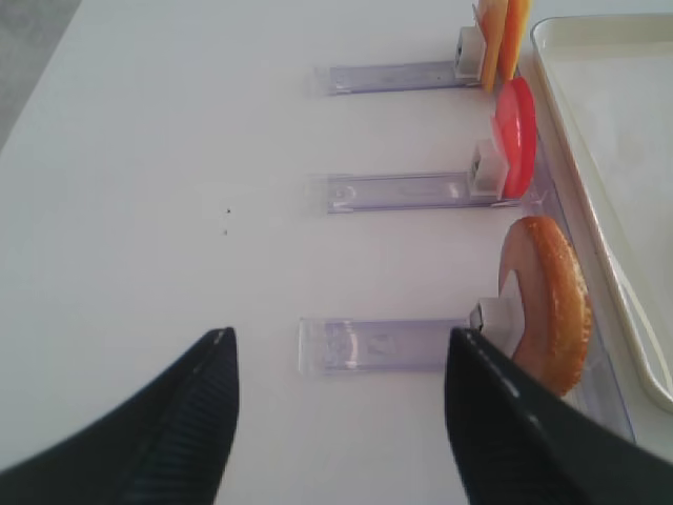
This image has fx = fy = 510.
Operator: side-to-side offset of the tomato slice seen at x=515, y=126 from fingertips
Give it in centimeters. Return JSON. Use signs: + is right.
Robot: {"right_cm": 11.7}
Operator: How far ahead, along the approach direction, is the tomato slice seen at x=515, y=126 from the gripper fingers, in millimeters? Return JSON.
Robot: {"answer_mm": 233}
